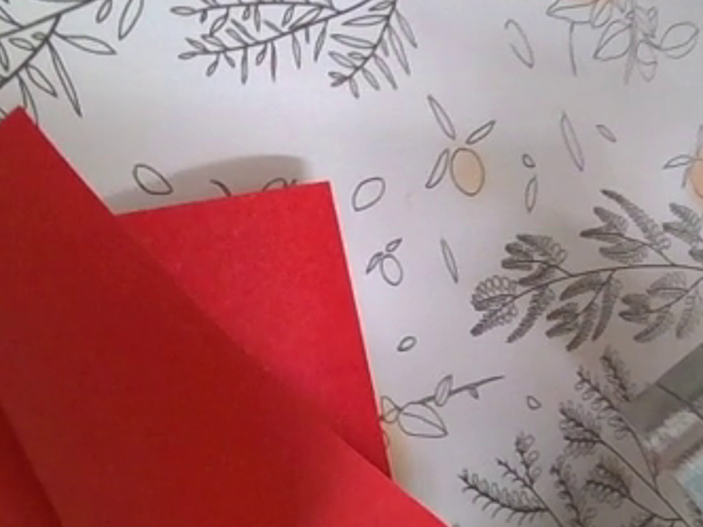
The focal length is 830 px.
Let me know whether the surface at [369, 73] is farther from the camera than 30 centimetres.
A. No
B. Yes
A. No
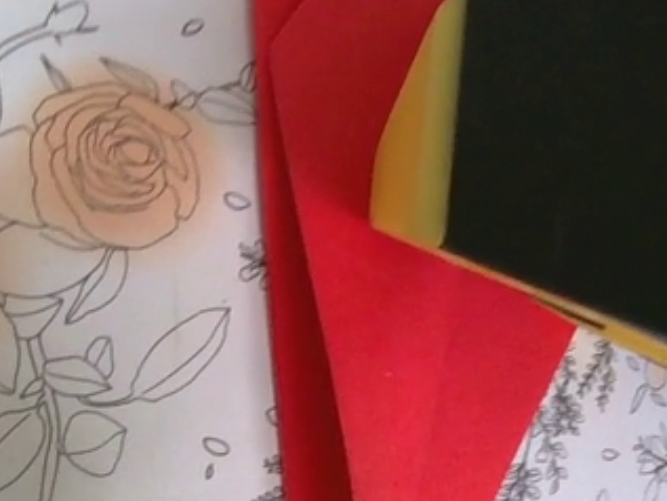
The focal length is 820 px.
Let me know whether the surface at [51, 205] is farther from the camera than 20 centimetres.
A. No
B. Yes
A. No
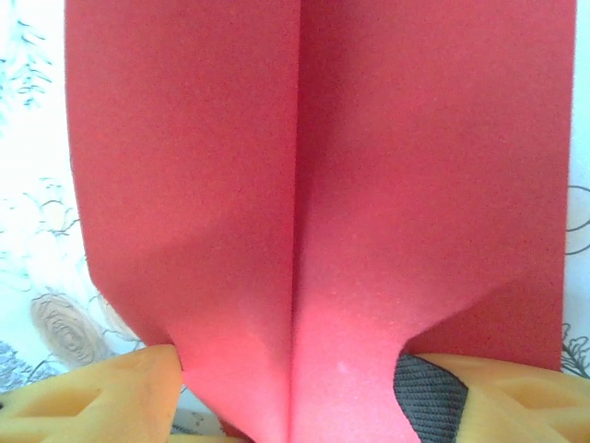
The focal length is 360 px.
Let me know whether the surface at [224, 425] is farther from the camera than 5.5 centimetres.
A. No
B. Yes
B. Yes
